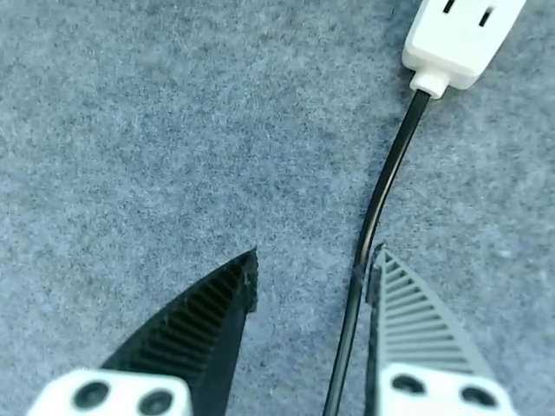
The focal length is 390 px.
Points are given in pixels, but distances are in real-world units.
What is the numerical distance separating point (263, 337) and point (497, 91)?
146 mm

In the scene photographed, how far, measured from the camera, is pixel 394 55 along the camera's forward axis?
0.17 meters

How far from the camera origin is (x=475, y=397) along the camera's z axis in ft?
0.24

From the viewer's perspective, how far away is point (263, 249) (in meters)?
0.18

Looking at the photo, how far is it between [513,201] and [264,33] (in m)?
0.13

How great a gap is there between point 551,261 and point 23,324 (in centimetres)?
25.7

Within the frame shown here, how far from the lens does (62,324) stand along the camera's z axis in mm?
208

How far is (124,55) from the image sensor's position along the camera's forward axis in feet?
0.66

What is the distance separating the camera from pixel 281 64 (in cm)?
18.3

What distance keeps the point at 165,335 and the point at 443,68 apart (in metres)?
0.13

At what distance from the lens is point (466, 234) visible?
0.530ft

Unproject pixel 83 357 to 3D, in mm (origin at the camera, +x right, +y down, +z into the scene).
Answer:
(-99, 76, 202)

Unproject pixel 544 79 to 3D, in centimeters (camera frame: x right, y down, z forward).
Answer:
(10.7, -5.2, 15.7)

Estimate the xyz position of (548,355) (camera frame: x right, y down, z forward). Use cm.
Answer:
(10.4, 5.6, 15.0)

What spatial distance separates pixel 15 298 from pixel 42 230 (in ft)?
0.14

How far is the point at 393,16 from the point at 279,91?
58mm

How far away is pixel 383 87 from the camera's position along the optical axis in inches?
6.78

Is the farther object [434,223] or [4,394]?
[4,394]

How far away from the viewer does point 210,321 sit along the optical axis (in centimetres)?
10.0
